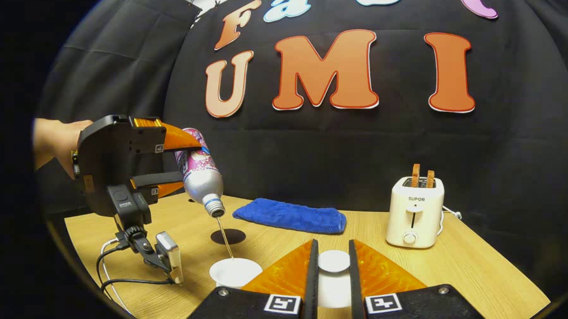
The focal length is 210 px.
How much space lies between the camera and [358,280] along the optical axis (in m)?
0.09

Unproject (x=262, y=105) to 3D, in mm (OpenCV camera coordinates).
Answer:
(-85, -218, 705)

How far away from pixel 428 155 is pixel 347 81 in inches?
13.39

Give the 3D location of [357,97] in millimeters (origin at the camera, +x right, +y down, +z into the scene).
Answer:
(204, -203, 528)

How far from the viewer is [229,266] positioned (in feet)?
0.82

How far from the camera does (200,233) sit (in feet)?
1.61

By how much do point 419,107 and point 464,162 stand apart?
0.22 meters

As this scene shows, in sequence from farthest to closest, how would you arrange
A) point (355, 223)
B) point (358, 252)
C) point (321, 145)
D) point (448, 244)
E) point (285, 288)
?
point (321, 145) > point (355, 223) > point (448, 244) > point (358, 252) > point (285, 288)

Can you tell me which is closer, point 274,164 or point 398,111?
point 398,111

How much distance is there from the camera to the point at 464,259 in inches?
8.81

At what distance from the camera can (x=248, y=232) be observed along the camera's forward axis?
0.51 metres

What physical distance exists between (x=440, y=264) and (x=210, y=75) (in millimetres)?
1143

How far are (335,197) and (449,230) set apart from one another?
0.38m

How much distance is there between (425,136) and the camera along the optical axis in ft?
1.46

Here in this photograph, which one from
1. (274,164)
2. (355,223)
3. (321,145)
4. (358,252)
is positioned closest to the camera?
(358,252)

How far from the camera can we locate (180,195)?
0.85m

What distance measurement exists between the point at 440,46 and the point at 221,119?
0.85 meters

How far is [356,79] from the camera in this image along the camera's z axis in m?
0.52

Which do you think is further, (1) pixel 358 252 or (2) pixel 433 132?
(2) pixel 433 132

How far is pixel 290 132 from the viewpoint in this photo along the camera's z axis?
663 millimetres

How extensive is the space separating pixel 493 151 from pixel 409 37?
18.22 inches

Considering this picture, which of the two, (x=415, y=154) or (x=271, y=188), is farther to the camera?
(x=271, y=188)

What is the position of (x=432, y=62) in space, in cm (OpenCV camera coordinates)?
(39.0, -31.1, 38.4)
